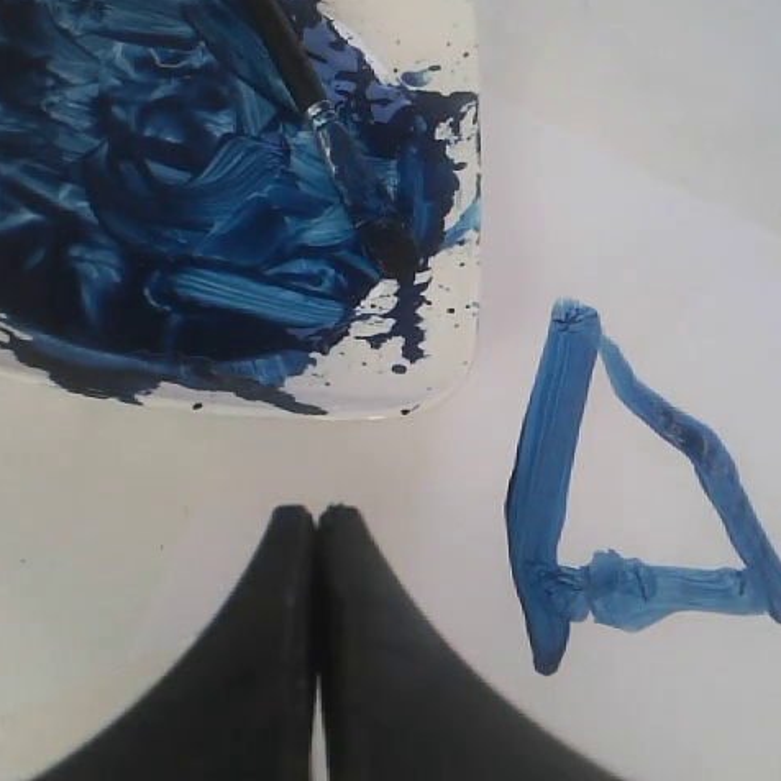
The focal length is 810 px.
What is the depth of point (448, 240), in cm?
31.2
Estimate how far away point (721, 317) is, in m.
0.350
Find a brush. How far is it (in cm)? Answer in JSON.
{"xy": [309, 91], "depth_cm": 32.4}
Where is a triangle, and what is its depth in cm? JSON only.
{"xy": [547, 470], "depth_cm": 29.5}
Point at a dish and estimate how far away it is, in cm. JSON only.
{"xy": [440, 332], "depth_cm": 28.6}
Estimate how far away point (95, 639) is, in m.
0.233
